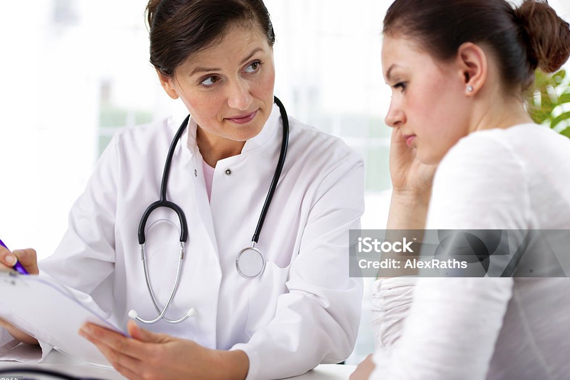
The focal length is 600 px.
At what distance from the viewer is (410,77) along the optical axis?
32.5 inches

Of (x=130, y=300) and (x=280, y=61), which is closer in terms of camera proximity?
(x=130, y=300)

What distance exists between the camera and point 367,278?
285cm

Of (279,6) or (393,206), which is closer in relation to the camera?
(393,206)

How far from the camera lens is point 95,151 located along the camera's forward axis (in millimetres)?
3014

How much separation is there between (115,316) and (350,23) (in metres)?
1.94

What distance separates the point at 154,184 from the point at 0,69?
1.87 metres

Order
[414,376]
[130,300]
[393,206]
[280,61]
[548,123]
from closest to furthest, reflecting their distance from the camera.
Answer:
[414,376] < [393,206] < [130,300] < [548,123] < [280,61]

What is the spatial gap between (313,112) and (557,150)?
87.2 inches

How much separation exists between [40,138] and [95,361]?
2.14 metres

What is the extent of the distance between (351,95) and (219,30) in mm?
1703

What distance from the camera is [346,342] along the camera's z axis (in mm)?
1236

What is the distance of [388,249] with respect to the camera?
46.6 inches

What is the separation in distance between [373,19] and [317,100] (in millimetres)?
468

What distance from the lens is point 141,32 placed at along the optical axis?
2.97 meters

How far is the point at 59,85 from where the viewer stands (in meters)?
2.96

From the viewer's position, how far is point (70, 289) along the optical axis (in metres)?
1.33

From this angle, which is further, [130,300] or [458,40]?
[130,300]

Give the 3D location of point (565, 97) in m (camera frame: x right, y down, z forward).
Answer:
(0.95, -0.31, 2.01)

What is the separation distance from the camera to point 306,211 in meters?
1.37

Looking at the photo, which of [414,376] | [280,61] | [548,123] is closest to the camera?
[414,376]

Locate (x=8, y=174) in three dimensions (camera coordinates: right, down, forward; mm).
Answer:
(-1364, -78, 2958)

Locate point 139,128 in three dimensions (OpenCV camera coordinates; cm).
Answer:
(-39, -17, 161)
